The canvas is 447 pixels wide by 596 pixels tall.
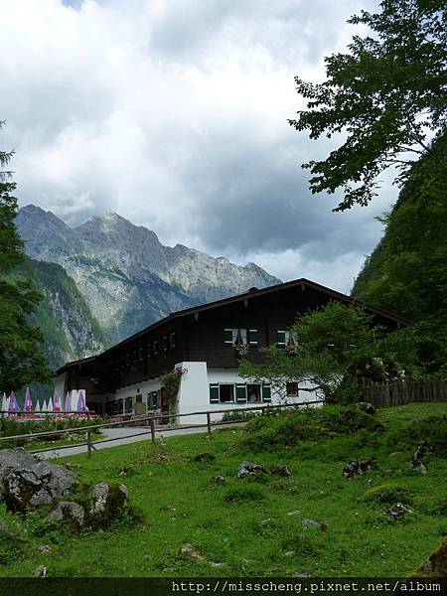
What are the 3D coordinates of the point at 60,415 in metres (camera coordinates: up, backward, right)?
(-7.77, -36.66, -10.78)

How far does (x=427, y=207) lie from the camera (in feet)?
53.3

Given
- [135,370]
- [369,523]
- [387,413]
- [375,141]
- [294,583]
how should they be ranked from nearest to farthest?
[294,583] → [369,523] → [375,141] → [387,413] → [135,370]

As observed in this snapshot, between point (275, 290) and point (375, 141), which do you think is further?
point (275, 290)

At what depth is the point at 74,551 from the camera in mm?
9133

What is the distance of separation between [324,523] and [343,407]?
12.4m

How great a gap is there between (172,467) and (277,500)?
16.5 ft

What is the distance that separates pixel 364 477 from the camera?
546 inches

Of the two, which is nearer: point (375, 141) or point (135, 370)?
point (375, 141)

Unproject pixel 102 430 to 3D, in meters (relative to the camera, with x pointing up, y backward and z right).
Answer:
(-8.44, -35.38, -7.69)

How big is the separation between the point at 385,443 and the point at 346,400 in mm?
11615

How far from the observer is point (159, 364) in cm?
4344

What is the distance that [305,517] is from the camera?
1051 centimetres

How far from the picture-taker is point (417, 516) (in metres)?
10.0

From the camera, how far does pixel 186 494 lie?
1323 centimetres

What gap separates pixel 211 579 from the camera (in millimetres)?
7570

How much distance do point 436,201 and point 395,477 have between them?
7764 mm

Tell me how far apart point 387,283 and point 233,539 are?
1592 inches

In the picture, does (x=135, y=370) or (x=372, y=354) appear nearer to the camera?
(x=372, y=354)

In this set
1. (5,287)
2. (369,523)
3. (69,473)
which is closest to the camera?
(369,523)

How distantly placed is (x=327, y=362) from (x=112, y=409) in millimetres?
35749

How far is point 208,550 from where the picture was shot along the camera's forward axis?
878 centimetres

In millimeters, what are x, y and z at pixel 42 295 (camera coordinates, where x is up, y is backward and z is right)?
(160, -35688, -11646)
